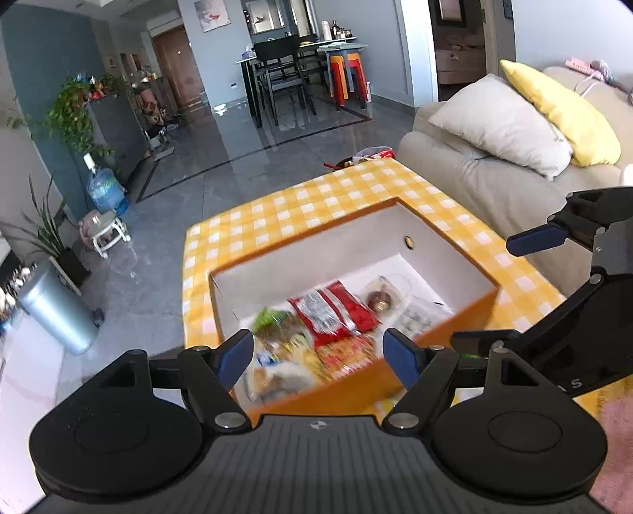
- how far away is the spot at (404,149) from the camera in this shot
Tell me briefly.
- 0.93 metres from the camera.
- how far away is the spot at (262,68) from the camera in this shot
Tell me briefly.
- 2.47 metres from the camera.
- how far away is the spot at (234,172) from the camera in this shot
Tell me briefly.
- 1.91 metres from the camera.
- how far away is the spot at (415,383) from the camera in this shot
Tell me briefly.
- 0.08 metres from the camera.
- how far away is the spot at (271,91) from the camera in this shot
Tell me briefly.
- 2.38 metres from the camera.
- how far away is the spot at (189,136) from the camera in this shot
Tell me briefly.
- 3.13 metres from the camera.
